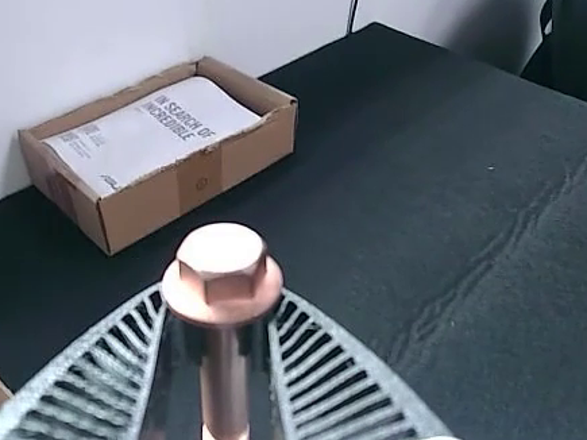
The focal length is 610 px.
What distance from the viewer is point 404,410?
83 mm

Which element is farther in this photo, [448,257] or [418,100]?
[418,100]

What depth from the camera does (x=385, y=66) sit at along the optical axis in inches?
26.61

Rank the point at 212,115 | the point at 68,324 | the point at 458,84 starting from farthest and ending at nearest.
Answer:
1. the point at 458,84
2. the point at 212,115
3. the point at 68,324

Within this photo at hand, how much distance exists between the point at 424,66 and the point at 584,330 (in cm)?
36.2

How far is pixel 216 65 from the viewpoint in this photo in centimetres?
53.6

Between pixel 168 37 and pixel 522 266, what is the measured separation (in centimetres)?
33.8

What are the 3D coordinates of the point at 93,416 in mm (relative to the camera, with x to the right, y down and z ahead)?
(-28, 27, 85)

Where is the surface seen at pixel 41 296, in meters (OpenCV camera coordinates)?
(-0.156, 0.047, 0.378)

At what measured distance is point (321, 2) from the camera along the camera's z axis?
647mm

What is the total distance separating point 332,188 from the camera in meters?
0.502

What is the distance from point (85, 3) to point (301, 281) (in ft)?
0.838

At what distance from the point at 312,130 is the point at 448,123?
0.138 metres

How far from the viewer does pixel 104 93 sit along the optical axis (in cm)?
49.0

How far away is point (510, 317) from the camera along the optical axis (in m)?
0.423

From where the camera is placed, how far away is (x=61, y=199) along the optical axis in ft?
1.403

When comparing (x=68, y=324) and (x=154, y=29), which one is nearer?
(x=68, y=324)

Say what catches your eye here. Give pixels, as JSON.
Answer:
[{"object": "bolt", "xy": [221, 271]}]
